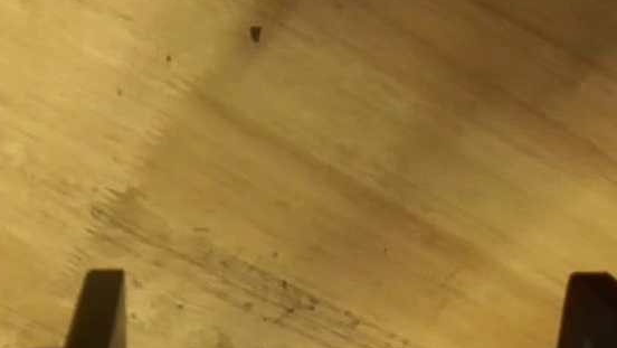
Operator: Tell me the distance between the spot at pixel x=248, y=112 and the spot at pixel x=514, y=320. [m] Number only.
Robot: 0.117
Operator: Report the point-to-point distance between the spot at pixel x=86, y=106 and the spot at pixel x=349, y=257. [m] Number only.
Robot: 0.101
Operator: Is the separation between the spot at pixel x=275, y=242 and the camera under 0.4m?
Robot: Yes
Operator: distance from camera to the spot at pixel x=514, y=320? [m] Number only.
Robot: 0.291
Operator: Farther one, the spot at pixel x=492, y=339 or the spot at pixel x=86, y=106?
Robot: spot at pixel x=492, y=339
